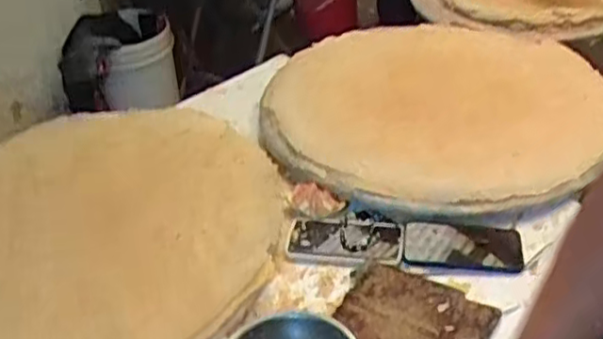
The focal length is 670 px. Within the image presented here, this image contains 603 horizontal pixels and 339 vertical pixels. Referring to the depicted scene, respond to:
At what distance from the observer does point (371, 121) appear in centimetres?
111.0

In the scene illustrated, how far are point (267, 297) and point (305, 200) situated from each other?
17.8cm

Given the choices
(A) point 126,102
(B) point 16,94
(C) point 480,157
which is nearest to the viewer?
(C) point 480,157

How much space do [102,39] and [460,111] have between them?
4.676 feet

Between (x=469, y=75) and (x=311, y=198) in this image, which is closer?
(x=311, y=198)

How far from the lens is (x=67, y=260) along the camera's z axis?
0.961m

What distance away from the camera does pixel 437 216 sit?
0.980m

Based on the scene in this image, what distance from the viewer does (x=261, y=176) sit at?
108.1 cm

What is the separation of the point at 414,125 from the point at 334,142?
0.473 feet

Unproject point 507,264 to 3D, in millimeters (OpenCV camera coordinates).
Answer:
(284, 131, 923)

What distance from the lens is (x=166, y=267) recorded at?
0.971 metres

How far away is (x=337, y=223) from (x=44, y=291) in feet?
1.358

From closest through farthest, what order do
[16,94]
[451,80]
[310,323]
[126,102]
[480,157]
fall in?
[310,323]
[480,157]
[451,80]
[16,94]
[126,102]

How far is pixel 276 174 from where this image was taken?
1074 millimetres

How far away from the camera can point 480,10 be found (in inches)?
78.73

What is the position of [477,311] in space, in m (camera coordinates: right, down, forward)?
(0.221, 0.178, 0.844)

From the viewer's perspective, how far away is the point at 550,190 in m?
0.989

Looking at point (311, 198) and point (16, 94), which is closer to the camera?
point (311, 198)

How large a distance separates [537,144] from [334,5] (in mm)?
1575

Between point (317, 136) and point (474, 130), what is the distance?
0.877 ft

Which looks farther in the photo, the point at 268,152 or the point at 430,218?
the point at 268,152

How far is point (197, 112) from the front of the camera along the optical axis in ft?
4.022

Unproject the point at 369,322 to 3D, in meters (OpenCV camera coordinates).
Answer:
(0.085, 0.189, 0.833)
